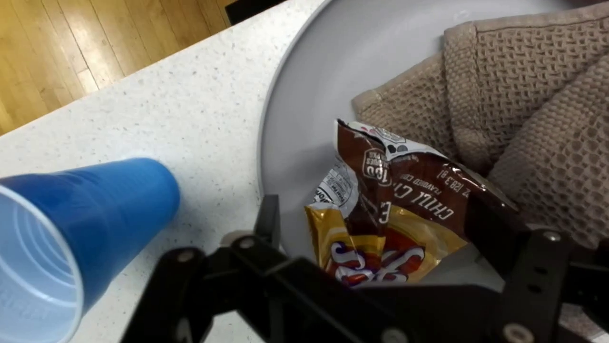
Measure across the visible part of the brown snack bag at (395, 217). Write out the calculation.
Actual span ≈ 9.7 cm
Edge pixels: (316, 188), (464, 244)
Apparent span = sqrt((464 - 316)^2 + (244 - 188)^2) = 158 px
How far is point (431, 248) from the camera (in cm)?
21.8
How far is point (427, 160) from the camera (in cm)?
18.9
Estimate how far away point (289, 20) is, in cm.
22.3
